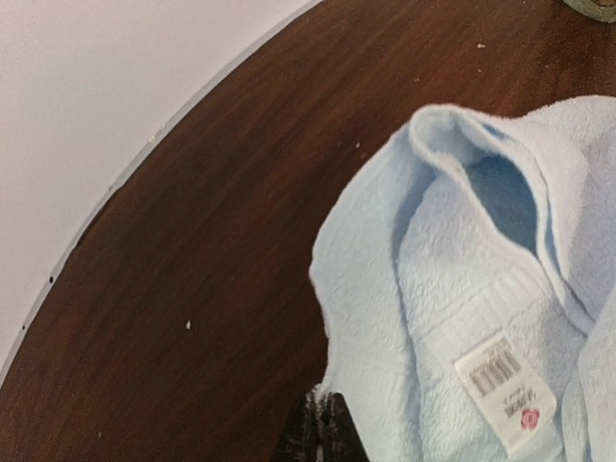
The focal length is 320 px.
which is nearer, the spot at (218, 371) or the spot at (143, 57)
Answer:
The spot at (218, 371) is nearer the lens.
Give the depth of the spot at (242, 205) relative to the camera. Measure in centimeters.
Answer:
The depth is 19.0 cm.
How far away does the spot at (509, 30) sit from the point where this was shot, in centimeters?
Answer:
Around 19.6 cm.
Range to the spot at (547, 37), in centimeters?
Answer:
About 18.7 cm from the camera.
